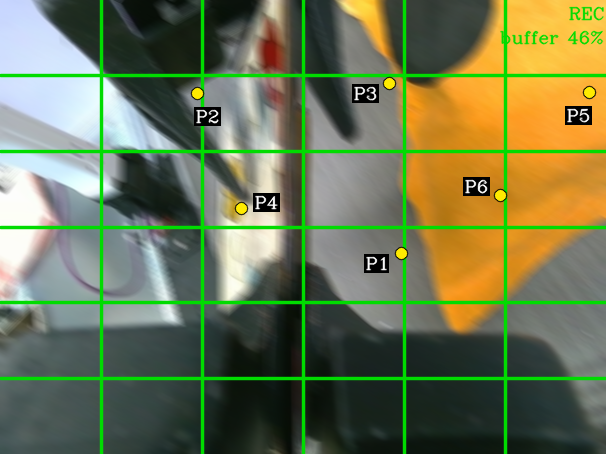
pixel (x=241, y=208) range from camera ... 22.6 cm
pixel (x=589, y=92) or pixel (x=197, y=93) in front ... pixel (x=589, y=92)
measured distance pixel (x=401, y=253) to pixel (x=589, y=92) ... 25.1 cm
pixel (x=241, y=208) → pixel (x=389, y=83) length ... 38.5 cm
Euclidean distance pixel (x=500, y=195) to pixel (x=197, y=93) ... 55.3 cm
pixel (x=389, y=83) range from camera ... 52.1 cm
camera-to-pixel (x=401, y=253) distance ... 46.8 cm
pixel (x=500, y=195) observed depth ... 34.2 cm
